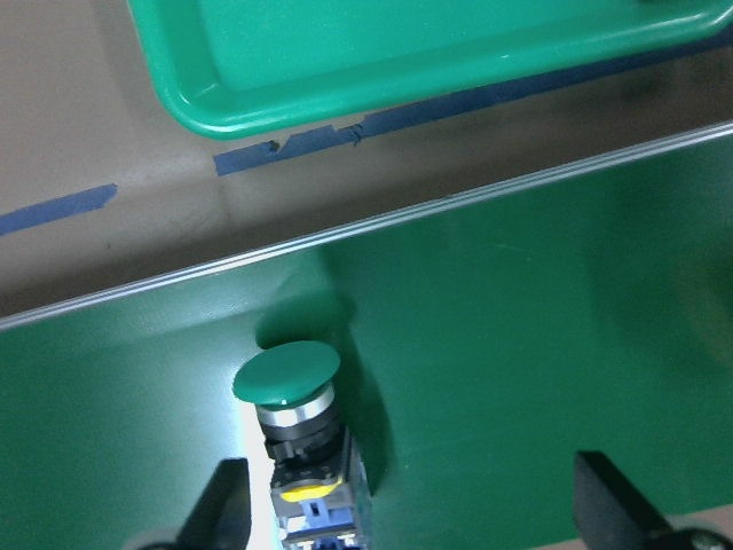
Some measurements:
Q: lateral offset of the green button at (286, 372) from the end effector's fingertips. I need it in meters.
0.040 m to the left
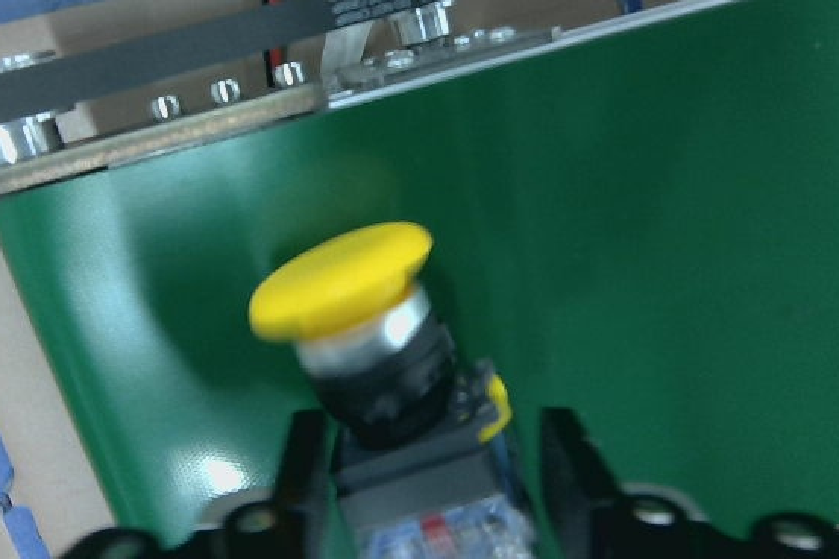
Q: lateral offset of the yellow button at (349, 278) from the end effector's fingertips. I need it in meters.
0.018 m to the left
